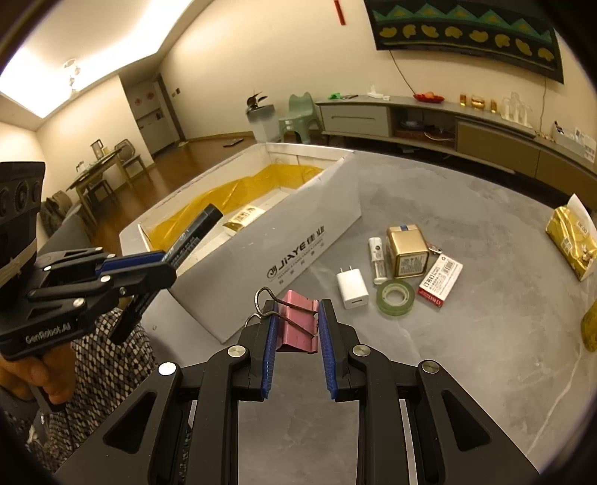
Can you estimate how far point (437, 349) is from point (426, 375)?
a) 0.12 m b) 0.19 m
b
In this picture, how far from the camera is point (437, 349)?
a) 0.42 m b) 0.92 m c) 0.20 m
c
What's the distance to point (251, 194) from the camera position?
a) 0.48 m b) 0.90 m
a
Say whether point (286, 53) is located less than 4 m from the camera that shot this.
a) No b) Yes
b
From the camera, how far is point (284, 58)?
a) 1.80 m b) 1.01 m
a
